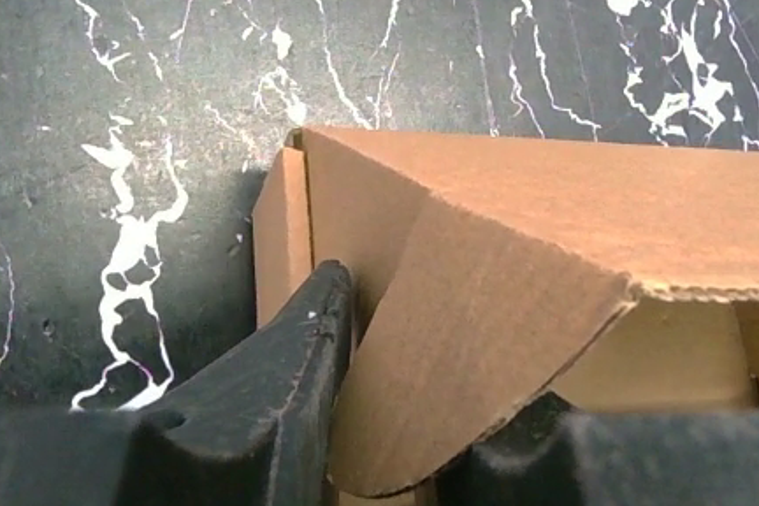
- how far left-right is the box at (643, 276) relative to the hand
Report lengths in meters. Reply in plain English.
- Roughly 0.024 m right for the box.
